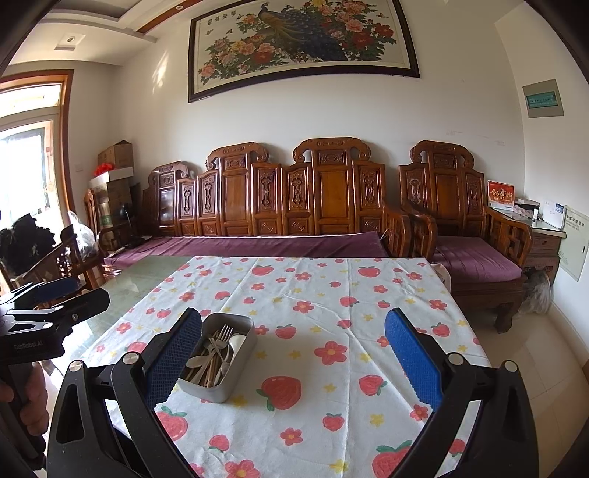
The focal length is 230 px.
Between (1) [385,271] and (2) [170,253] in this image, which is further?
(2) [170,253]

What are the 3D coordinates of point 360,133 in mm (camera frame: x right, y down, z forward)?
(461, -780, 1355)

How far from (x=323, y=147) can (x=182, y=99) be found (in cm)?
132.9

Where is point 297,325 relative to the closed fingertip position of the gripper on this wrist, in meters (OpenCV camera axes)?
(0.011, 0.154, 0.411)

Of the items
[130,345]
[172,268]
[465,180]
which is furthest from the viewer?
[465,180]

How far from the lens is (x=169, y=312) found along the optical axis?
604 mm

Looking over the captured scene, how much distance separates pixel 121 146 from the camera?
160.9 cm

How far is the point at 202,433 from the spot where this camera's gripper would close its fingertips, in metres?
0.34

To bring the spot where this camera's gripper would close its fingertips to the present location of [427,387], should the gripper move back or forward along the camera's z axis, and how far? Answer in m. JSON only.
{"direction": "back", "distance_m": 0.069}

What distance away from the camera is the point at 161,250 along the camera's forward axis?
146.0cm

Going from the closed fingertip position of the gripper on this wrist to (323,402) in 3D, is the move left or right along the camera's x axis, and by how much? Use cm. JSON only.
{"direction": "right", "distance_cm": 5.1}

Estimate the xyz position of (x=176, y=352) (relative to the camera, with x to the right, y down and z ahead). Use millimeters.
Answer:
(-50, 45, 81)

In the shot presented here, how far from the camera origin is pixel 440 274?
2.696ft

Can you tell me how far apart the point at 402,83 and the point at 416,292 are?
1.45 m

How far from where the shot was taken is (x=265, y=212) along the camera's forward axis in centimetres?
157.7

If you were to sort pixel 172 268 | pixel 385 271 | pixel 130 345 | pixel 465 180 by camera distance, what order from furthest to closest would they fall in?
pixel 465 180 > pixel 172 268 > pixel 385 271 > pixel 130 345

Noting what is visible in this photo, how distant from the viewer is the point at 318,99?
1324mm

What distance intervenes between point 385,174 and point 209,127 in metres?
1.38

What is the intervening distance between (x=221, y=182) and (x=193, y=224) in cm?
42.5

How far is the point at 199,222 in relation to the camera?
1.71 meters

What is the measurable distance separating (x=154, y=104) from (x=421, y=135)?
2.32m

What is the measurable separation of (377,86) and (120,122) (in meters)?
2.56

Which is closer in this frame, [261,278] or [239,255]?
[261,278]

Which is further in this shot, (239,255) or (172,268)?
(239,255)

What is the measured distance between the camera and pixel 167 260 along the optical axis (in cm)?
99.0

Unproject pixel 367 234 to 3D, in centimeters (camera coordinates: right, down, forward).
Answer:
(47.1, -8.8, 139.1)

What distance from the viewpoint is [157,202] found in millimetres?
1797
